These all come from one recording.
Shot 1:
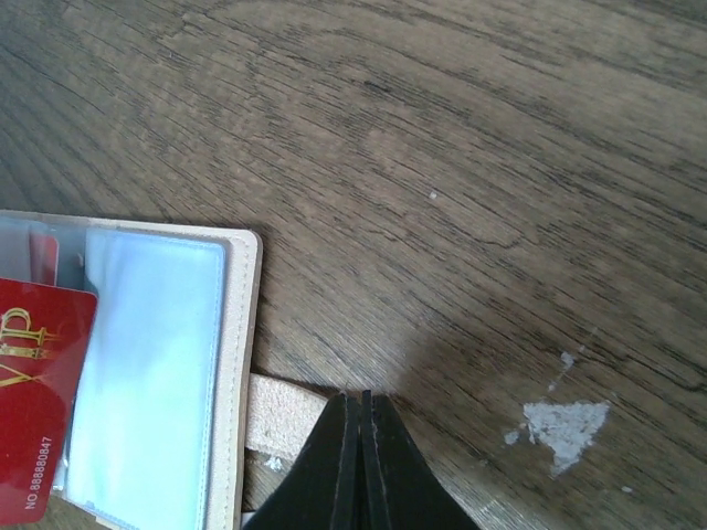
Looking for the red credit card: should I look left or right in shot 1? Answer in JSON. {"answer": "left"}
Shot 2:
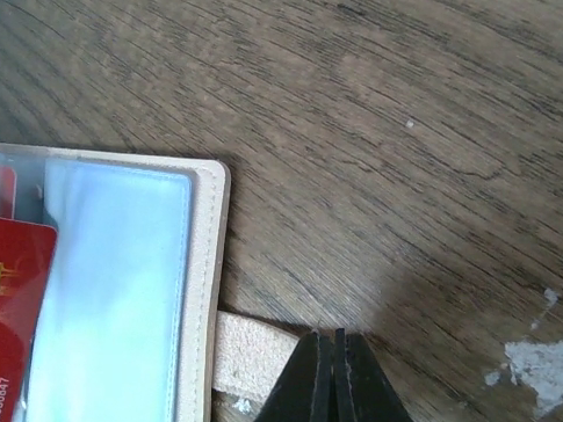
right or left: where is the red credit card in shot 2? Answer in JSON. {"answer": "left"}
